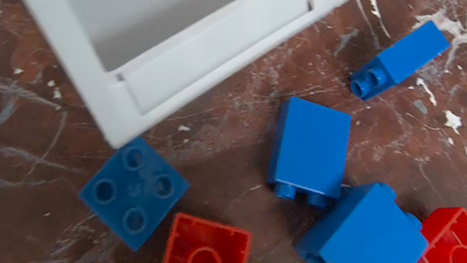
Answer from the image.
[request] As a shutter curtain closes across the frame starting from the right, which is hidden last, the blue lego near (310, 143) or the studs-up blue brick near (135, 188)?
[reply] the studs-up blue brick
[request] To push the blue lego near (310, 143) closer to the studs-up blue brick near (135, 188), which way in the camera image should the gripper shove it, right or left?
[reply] left
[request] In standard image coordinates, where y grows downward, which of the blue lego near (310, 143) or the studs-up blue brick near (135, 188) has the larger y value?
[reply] the studs-up blue brick
